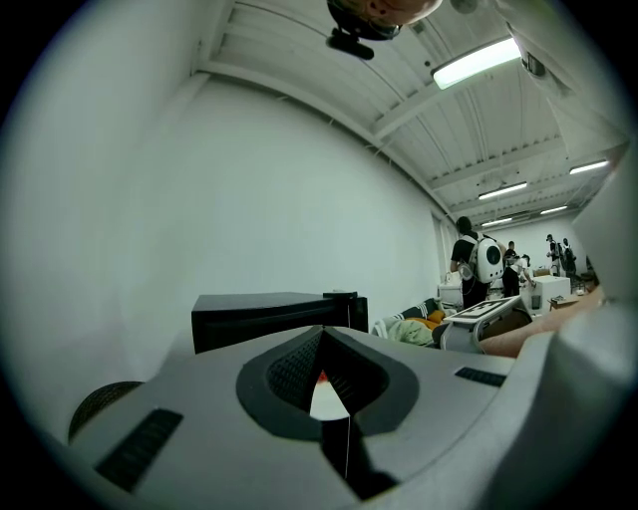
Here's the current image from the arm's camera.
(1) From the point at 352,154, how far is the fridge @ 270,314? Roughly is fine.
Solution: roughly 69 inches
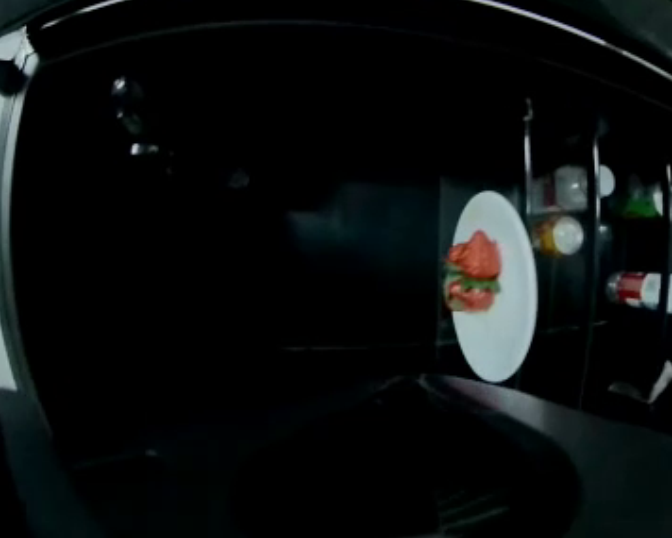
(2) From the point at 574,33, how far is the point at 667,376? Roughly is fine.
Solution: roughly 17 inches
